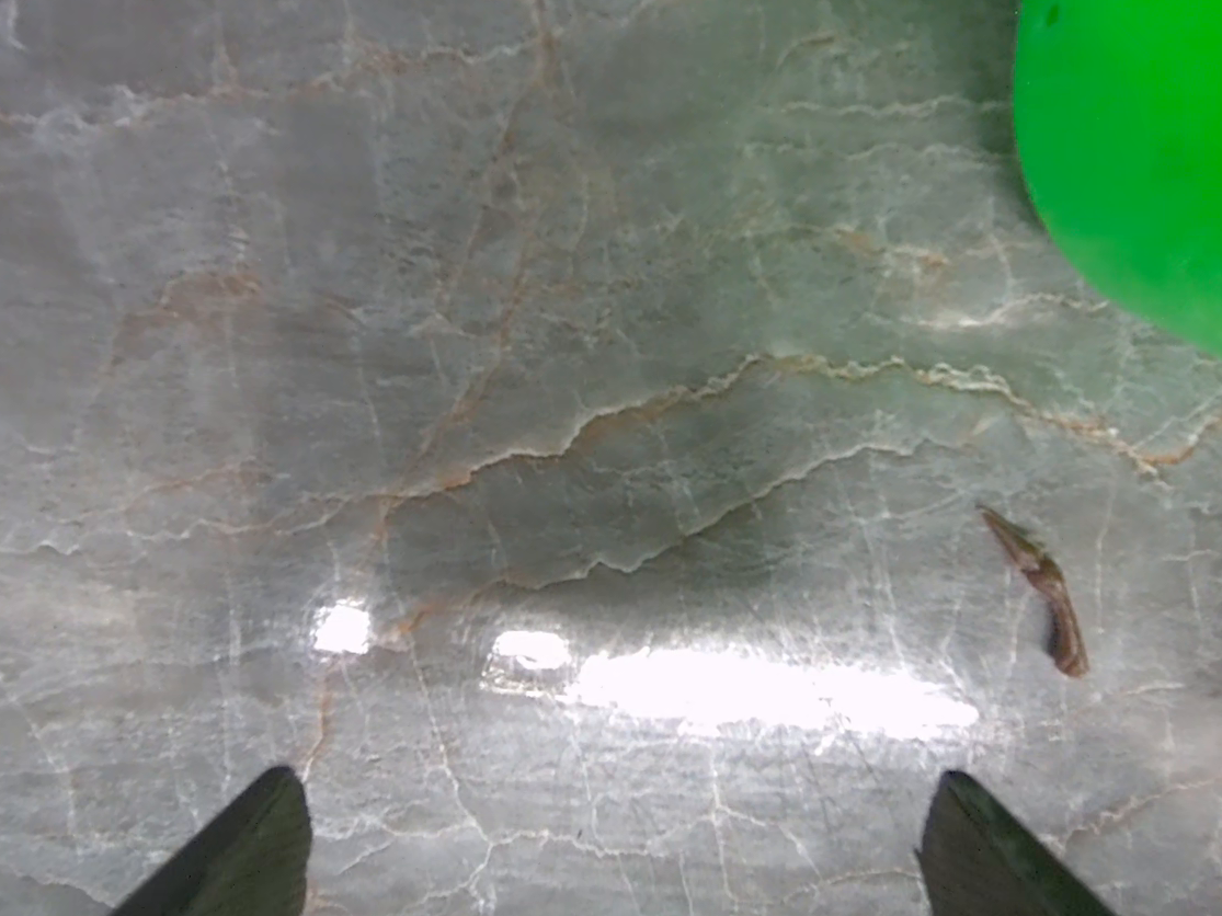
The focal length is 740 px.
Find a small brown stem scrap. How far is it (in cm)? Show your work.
Position in the image: (1066, 645)
Edge pixels: (1010, 522), (1085, 674)
Span in the image = √((1085 - 1010)² + (674 - 522)²) = 169 px
Actual span ≈ 2.9 cm
Distance from the camera = focal length × actual span / span in the image = 740 × 2.9 / 169 = 12.7 cm
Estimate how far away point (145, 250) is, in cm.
10.7
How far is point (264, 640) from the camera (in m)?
0.12
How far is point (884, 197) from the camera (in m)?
0.11
